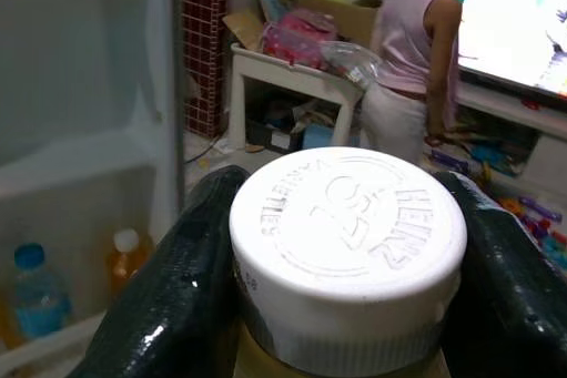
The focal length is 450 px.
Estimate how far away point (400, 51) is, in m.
1.03
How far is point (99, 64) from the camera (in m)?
0.50
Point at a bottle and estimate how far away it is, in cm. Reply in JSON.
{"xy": [40, 298], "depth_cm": 56.5}
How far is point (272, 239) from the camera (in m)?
0.07
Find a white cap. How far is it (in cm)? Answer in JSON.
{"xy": [348, 237], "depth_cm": 6.5}
